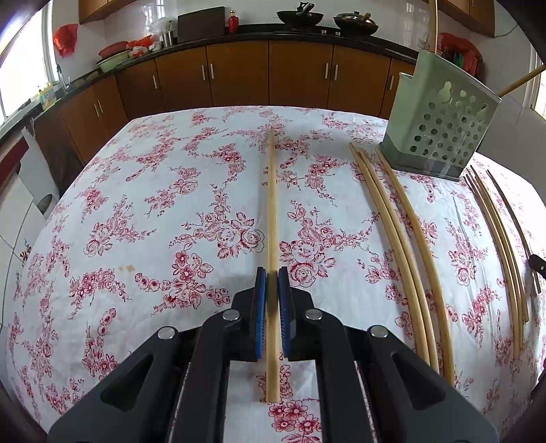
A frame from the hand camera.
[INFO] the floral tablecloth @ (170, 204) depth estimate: 164 millimetres.
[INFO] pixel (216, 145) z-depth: 223 millimetres.
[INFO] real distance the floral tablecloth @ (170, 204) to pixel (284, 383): 157 millimetres.
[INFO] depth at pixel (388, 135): 207 millimetres.
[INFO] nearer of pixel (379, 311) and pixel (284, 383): Pixel (284, 383).
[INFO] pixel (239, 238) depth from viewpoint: 144 millimetres.
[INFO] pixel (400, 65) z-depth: 834 millimetres.
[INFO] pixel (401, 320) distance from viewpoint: 104 millimetres.
